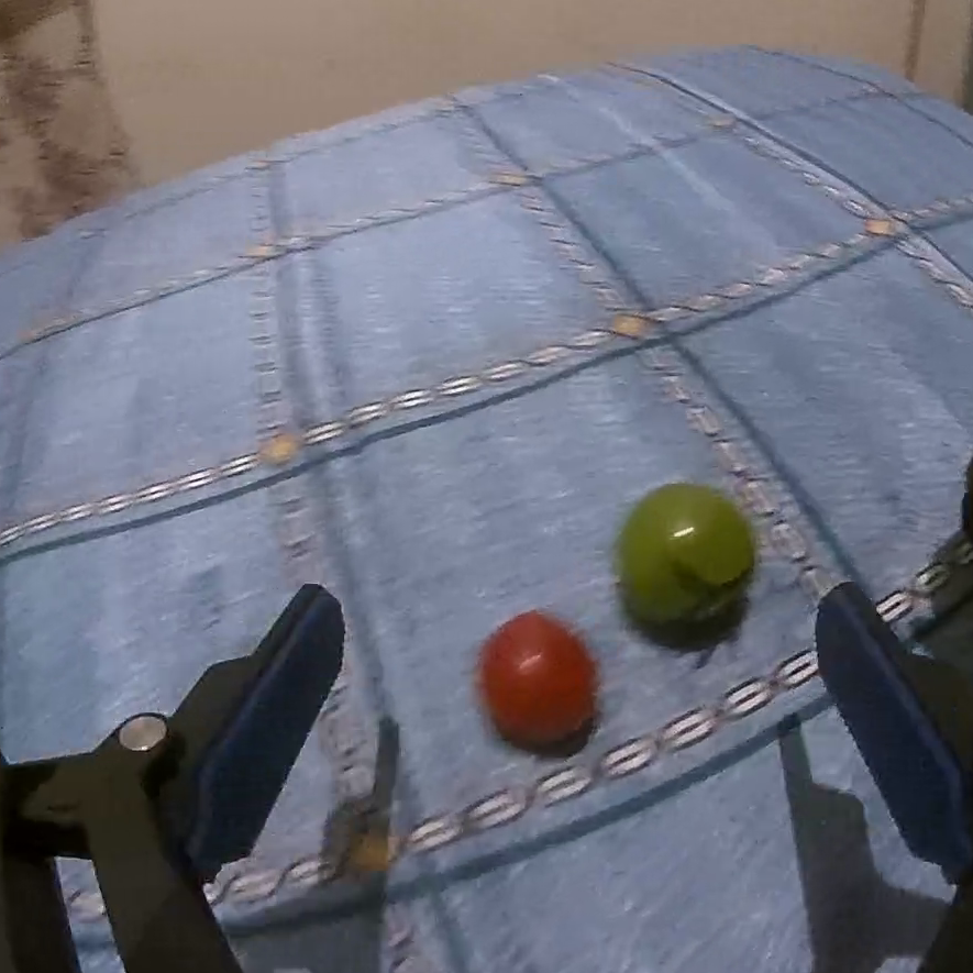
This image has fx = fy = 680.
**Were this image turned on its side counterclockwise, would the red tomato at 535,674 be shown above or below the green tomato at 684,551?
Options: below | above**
below

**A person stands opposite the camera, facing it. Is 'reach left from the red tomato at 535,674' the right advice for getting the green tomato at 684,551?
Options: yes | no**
yes

